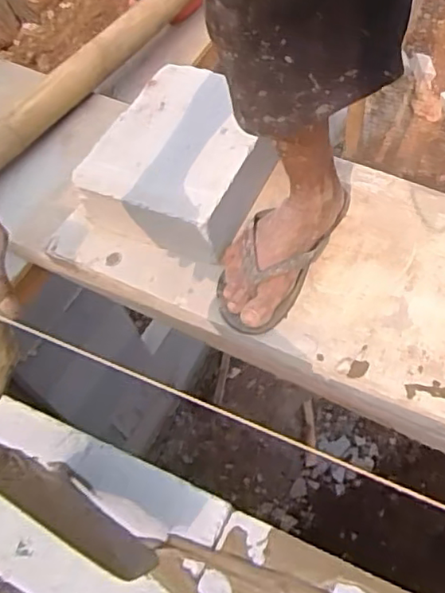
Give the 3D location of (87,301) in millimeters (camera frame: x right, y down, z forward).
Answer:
(-405, -11, 2020)

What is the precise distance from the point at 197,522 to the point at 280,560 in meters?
0.06

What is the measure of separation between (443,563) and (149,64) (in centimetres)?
180.1

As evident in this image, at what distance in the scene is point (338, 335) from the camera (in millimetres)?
705

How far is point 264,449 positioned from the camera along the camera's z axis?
8.018ft

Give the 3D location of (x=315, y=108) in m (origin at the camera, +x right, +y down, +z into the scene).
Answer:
(0.081, -0.166, 0.483)

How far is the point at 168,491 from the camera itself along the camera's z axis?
481 mm

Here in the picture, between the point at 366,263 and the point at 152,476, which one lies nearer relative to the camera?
the point at 152,476

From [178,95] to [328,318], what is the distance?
37.3cm

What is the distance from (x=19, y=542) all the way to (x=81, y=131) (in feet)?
2.29

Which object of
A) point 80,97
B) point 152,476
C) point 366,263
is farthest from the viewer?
point 80,97

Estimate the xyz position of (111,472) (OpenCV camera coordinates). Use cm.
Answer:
(-7.5, 12.3, 49.8)

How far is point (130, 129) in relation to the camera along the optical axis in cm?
77.9

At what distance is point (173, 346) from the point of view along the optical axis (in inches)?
92.37

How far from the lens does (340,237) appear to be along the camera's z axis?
30.20 inches

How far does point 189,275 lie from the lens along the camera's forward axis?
0.78 meters

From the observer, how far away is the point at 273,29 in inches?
16.43

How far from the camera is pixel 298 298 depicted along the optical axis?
734mm

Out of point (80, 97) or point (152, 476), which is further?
point (80, 97)

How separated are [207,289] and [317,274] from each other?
0.14m

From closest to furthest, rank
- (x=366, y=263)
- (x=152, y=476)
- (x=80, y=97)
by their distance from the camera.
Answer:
(x=152, y=476) < (x=366, y=263) < (x=80, y=97)

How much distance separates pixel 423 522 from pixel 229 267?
5.530 ft
